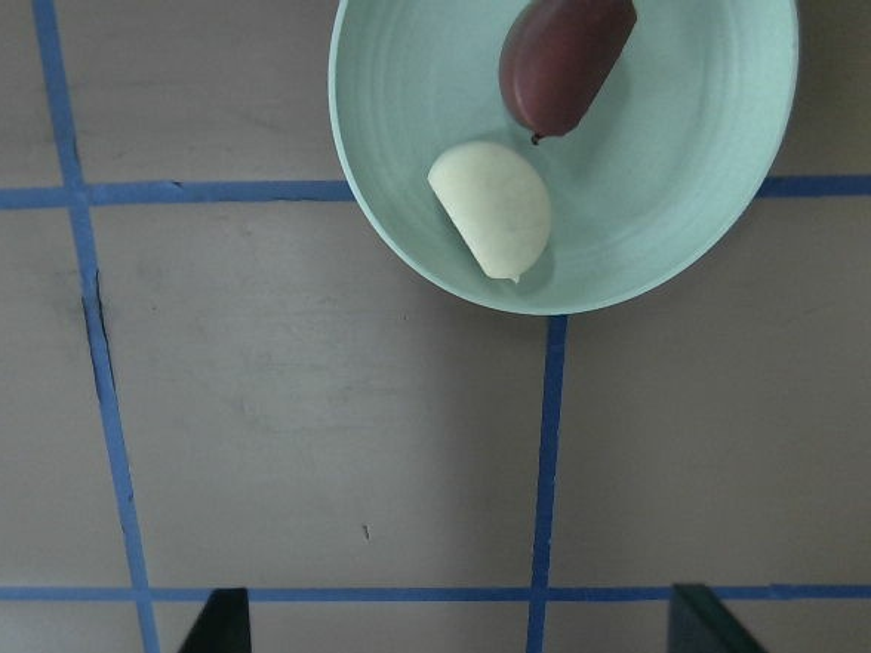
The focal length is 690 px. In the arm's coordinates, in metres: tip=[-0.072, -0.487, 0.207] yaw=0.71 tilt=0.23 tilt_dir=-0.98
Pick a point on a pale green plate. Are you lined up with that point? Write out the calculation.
Pale green plate: at (668, 156)
Going straight down, the gripper lands at: (435, 335)
Offset right in the picture ≈ 0.109 m
Offset up in the picture ≈ 0.088 m
Picture right, in the arm's axes = (cos(yaw), sin(yaw)) = (cos(0.71), sin(0.71)) = (0.758, 0.652)
Picture up, in the arm's axes = (-sin(yaw), cos(yaw)) = (-0.652, 0.758)
Move = offset right × picture right + offset up × picture up = 0.109 × (0.758, 0.652) + 0.088 × (-0.652, 0.758) = (0.025, 0.138) m
New position = tip + move = (-0.072, -0.487) + (0.025, 0.138) = (-0.047, -0.349) m
Length of the move = √(0.025² + 0.138²) = 0.140 m
Lined up (within 0.02 m)? 0.140 ≥ 0.02, so no
